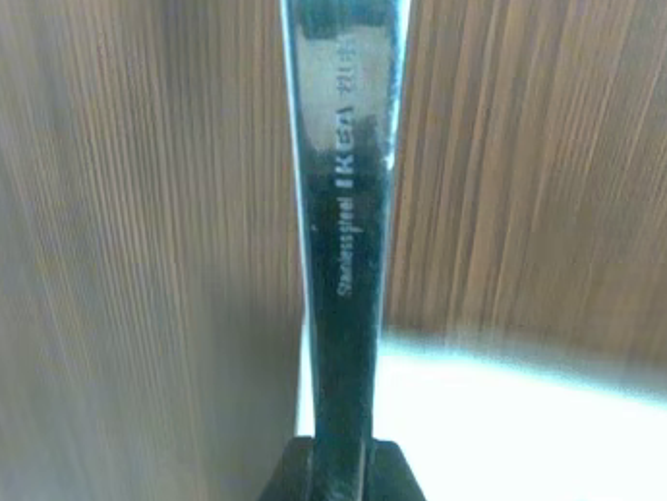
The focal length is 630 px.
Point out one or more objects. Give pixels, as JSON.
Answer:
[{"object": "slim stainless-steel cutlery handle", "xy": [341, 182]}]

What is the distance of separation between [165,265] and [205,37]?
0.08 metres

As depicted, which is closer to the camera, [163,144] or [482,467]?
[163,144]

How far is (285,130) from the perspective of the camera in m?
0.17

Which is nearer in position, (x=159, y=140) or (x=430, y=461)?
(x=159, y=140)

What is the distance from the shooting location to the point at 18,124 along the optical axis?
0.20 m

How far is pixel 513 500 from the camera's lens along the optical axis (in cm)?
20.9

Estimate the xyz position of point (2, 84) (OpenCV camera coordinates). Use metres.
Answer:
(-0.100, -0.050, 0.189)

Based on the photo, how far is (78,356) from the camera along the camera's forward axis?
24.2 cm

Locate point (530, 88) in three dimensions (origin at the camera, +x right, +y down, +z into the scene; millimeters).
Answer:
(46, -38, 145)

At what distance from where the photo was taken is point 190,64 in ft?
0.55

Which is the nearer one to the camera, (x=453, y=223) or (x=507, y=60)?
(x=507, y=60)

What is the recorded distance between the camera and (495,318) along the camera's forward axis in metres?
0.18

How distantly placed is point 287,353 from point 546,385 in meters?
0.08

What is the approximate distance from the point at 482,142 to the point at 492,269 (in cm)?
3.7

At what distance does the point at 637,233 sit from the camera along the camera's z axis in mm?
154

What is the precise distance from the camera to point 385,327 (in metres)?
0.19

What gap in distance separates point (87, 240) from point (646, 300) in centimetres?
17.1
